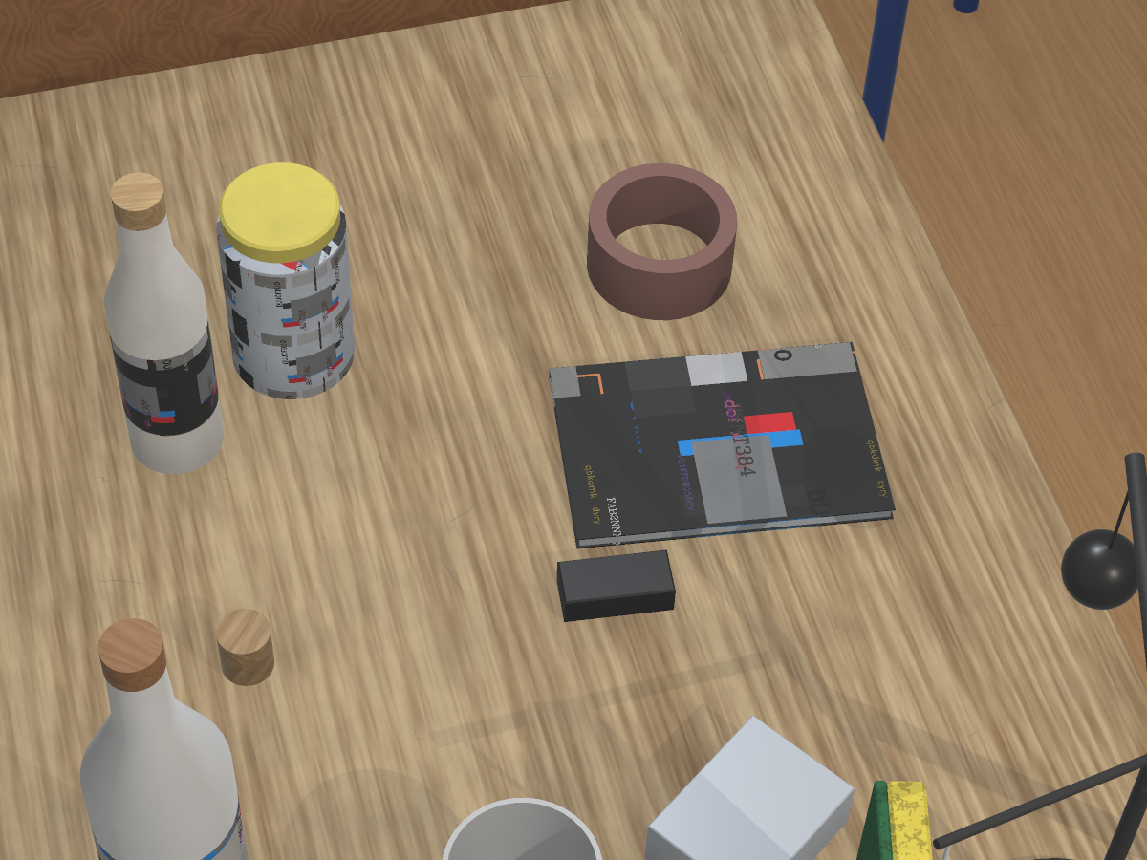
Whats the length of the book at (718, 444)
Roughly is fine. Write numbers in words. Twenty centimetres
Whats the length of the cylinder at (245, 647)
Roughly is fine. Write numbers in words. Five centimetres
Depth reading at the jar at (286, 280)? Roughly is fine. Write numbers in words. One hundred fifty-six centimetres
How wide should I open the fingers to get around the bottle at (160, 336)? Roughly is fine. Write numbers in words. Six centimetres
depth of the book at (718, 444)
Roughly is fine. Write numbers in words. One hundred sixty-three centimetres
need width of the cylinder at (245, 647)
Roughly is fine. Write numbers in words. Three centimetres
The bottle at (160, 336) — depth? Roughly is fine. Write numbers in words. One hundred fifty-one centimetres
